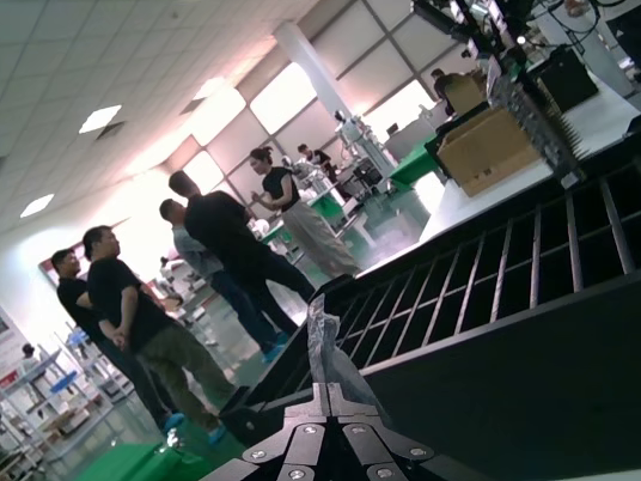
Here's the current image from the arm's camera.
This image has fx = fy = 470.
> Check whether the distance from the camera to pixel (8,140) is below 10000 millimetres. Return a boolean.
True
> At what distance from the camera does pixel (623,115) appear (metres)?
1.106 metres.
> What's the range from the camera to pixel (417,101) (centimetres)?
The camera is 700.7 centimetres from pixel (417,101).
